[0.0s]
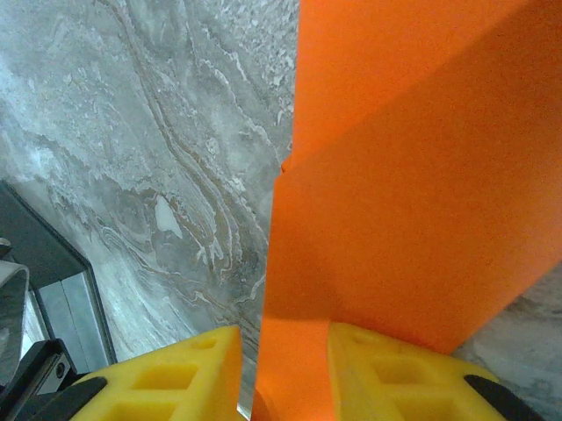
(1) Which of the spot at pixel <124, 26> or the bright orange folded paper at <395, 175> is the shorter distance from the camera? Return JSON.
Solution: {"result": "bright orange folded paper at <395, 175>"}
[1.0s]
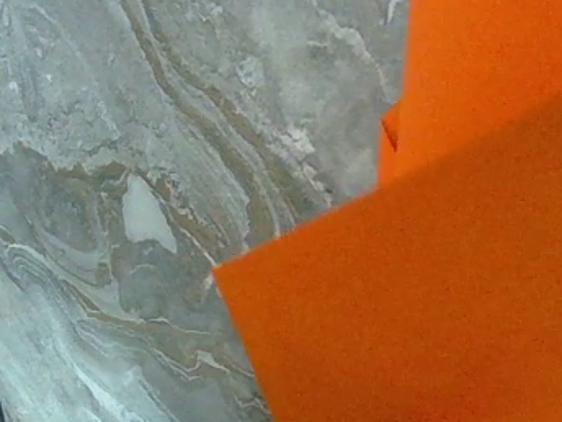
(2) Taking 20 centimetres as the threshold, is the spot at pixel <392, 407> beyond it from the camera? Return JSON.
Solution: {"result": false}
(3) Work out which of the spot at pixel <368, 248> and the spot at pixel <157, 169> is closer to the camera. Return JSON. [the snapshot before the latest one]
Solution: {"result": "spot at pixel <368, 248>"}
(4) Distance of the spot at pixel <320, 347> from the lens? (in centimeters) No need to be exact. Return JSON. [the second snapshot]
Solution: {"result_cm": 9}
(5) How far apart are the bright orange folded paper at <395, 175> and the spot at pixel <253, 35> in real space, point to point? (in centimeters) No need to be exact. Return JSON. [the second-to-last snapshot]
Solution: {"result_cm": 5}
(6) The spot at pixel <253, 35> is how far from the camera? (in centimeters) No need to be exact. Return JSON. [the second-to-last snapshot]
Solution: {"result_cm": 8}
